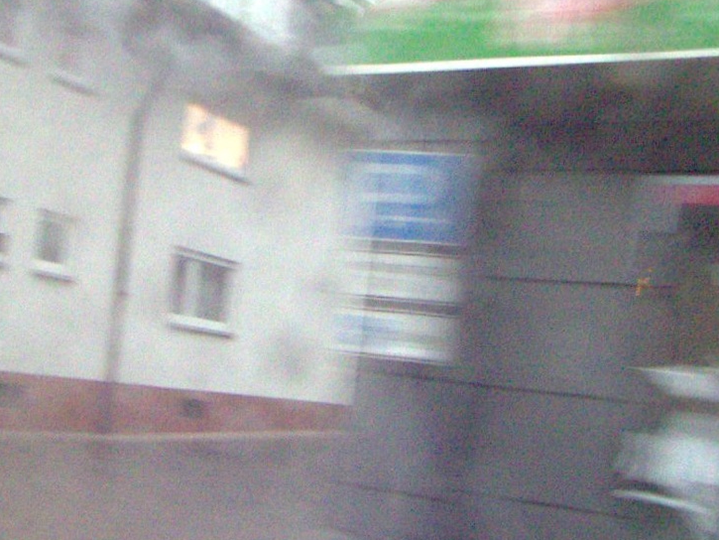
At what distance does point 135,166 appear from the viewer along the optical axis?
15.7 m

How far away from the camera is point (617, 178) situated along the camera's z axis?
5488mm

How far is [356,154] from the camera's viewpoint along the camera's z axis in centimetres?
482

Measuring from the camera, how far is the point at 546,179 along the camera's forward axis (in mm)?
5562

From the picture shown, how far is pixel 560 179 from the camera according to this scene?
555 centimetres

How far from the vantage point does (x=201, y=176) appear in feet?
56.8

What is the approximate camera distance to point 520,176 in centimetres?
551

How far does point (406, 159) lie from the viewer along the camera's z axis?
486cm

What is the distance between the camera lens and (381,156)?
4.86 meters
